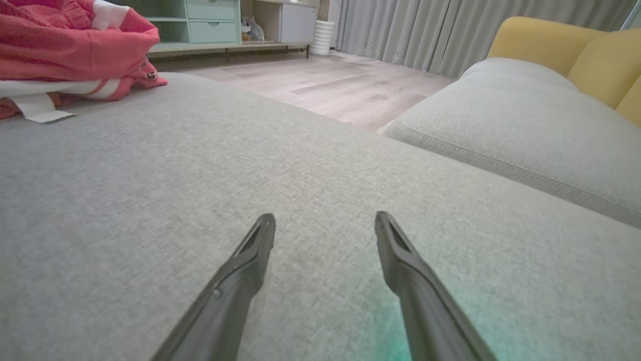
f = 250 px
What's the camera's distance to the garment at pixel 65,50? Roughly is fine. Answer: About 20 centimetres.
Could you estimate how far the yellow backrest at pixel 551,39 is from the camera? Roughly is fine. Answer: About 178 centimetres.
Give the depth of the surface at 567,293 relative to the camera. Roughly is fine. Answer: About 11 centimetres.
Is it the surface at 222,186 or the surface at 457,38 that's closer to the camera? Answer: The surface at 222,186.
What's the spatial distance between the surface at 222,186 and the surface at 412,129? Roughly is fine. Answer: About 38 centimetres.
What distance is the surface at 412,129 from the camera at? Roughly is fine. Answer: About 43 centimetres.
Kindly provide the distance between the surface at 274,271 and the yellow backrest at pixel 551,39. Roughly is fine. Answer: About 275 centimetres.
